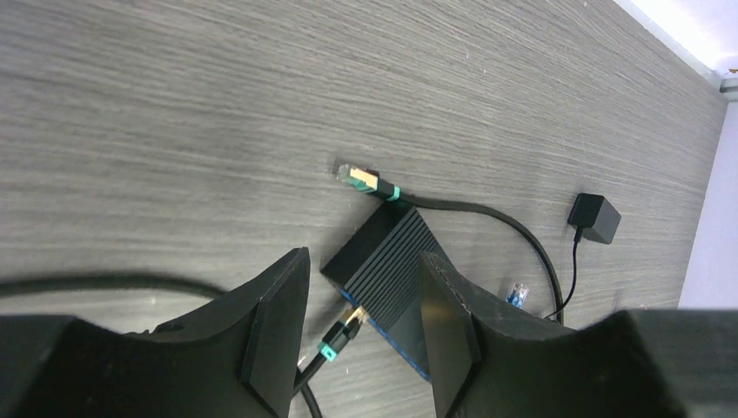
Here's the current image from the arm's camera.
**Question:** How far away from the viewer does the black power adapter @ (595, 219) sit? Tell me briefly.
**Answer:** The distance between the lens and the black power adapter @ (595, 219) is 0.361 metres.

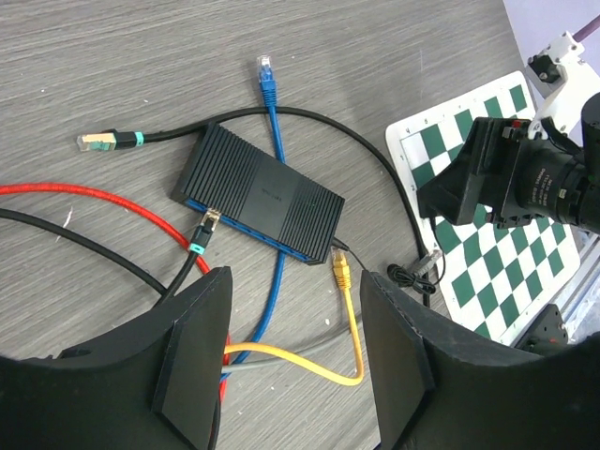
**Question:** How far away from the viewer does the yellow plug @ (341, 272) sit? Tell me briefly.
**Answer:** The distance between the lens and the yellow plug @ (341, 272) is 0.395 metres.

